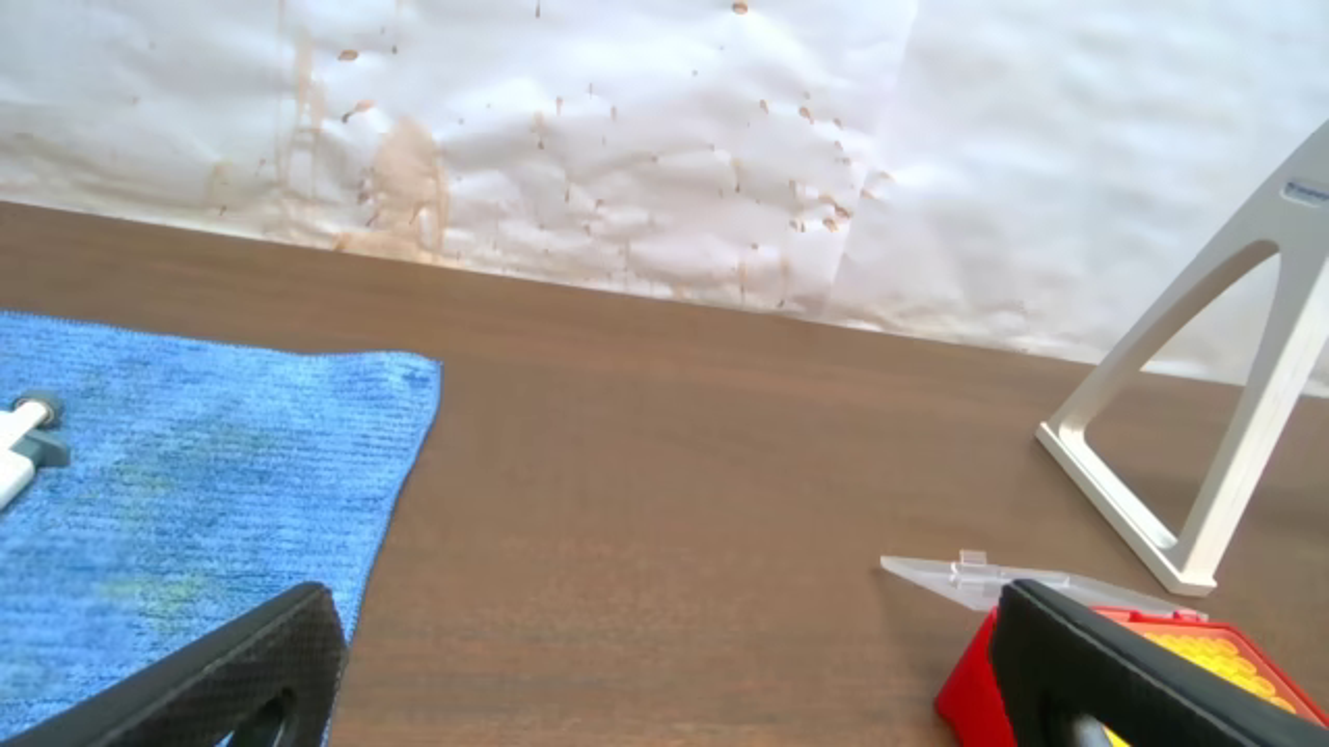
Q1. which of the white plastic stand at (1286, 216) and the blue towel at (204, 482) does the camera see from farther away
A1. white plastic stand

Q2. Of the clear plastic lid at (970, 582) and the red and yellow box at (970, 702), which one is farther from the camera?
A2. clear plastic lid

